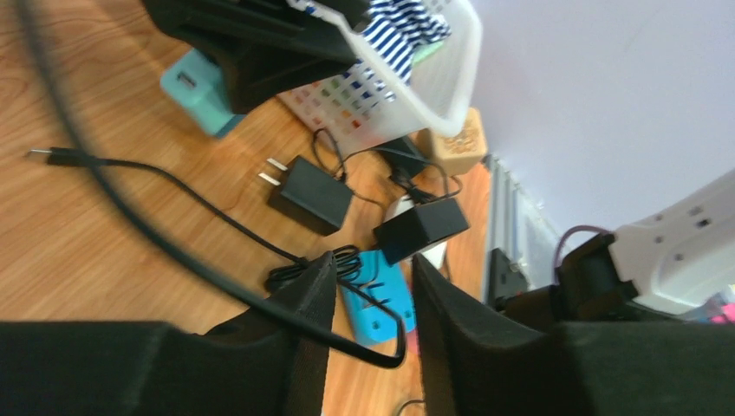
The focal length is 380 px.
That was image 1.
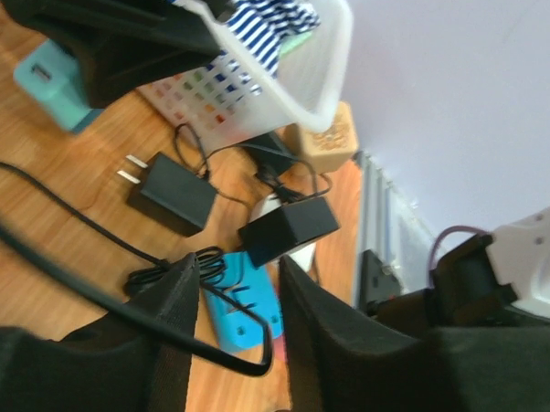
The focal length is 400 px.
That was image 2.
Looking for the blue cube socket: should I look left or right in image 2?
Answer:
left
